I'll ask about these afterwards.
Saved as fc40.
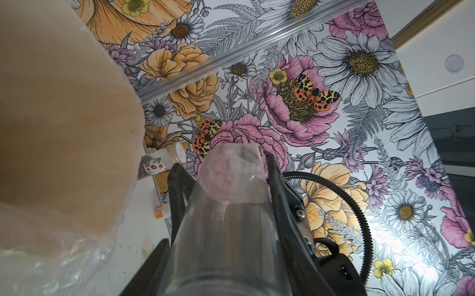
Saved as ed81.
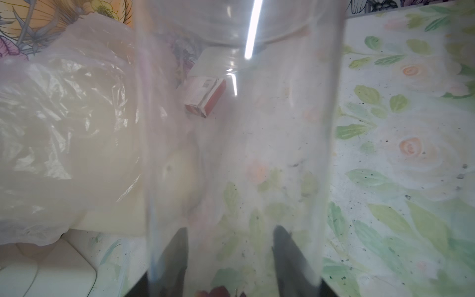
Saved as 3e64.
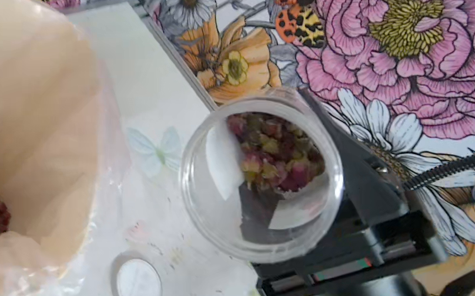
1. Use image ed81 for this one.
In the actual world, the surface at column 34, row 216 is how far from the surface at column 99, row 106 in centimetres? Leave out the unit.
11.2
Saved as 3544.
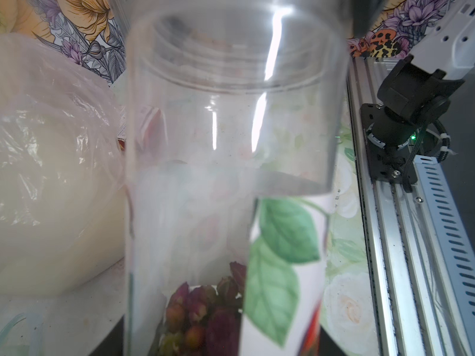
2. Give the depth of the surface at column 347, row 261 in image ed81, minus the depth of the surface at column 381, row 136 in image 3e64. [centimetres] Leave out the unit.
-53.6
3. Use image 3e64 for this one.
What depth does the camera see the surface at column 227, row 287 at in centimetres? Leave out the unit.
60.1
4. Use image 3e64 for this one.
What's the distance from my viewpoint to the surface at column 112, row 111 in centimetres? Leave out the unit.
28.0
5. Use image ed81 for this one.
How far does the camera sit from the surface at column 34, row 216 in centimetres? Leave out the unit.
14.4
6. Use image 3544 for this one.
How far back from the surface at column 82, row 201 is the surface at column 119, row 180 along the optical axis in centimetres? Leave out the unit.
5.3
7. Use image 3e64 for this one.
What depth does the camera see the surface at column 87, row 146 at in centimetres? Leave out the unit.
24.6
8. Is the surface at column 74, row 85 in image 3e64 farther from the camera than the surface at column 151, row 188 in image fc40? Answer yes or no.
no
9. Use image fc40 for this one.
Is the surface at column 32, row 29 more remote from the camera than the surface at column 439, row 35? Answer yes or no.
no
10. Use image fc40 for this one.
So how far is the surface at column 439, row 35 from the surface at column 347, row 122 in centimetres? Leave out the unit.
181.0
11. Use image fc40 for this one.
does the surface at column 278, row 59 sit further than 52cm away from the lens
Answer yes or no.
yes
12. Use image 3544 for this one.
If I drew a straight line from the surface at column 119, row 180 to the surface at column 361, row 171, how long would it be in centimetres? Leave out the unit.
42.6
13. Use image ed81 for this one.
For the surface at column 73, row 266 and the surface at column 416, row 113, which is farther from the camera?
surface at column 73, row 266
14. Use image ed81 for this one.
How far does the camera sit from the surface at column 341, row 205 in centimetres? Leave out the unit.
23.3
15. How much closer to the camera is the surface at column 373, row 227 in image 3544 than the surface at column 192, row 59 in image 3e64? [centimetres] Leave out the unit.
51.1
